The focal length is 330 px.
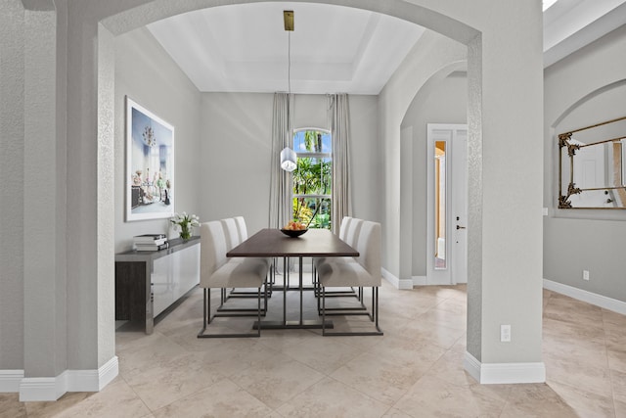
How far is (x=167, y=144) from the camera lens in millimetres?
4008

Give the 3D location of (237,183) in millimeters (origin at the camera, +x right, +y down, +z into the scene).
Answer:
(-1236, -415, 5379)

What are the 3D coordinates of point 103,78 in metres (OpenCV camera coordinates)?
(-1.29, -0.80, 2.02)

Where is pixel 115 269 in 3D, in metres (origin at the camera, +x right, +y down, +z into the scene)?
(-1.67, 0.51, 2.79)

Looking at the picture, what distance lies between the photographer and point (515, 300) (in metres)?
2.10

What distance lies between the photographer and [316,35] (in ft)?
13.2

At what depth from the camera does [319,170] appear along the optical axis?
18.4 ft

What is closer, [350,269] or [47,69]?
[47,69]

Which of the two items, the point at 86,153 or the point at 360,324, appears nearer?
the point at 86,153

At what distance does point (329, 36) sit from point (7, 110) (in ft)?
10.8

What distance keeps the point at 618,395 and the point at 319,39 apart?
425 cm

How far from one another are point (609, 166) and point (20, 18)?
5.28 meters

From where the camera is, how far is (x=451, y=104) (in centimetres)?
464

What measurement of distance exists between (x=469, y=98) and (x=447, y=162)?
2.53 metres

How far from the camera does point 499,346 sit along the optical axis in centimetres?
208

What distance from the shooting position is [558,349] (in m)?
2.55

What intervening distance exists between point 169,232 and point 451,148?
3941mm

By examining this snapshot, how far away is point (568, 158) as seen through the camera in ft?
13.4

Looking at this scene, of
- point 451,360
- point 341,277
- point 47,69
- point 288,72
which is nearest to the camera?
point 47,69

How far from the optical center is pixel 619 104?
347 centimetres

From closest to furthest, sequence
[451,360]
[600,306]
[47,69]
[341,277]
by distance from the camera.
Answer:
[47,69]
[451,360]
[341,277]
[600,306]

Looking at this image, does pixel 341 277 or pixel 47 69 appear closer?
pixel 47 69

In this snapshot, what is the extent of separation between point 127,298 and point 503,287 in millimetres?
2881
